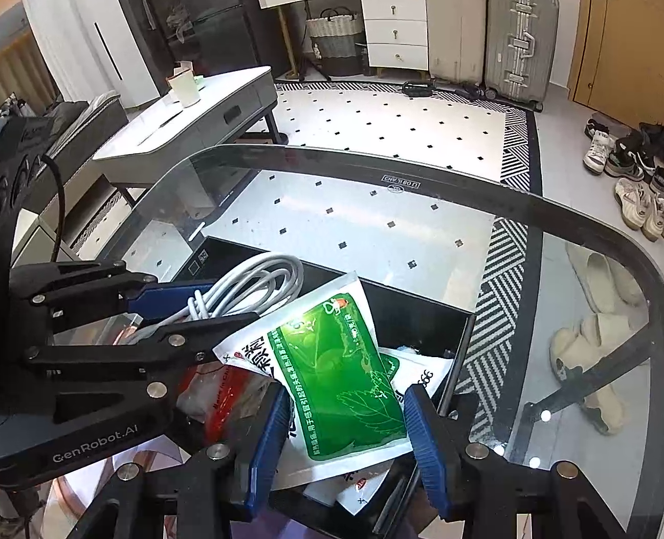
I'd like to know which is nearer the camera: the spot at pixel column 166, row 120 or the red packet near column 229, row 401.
The red packet near column 229, row 401
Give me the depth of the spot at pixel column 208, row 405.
0.14 meters
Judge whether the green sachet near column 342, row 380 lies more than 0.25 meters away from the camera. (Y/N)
N
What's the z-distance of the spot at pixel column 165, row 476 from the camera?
0.06 meters
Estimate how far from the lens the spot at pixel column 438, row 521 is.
0.13 meters
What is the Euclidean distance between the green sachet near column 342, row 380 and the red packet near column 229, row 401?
0.07 meters
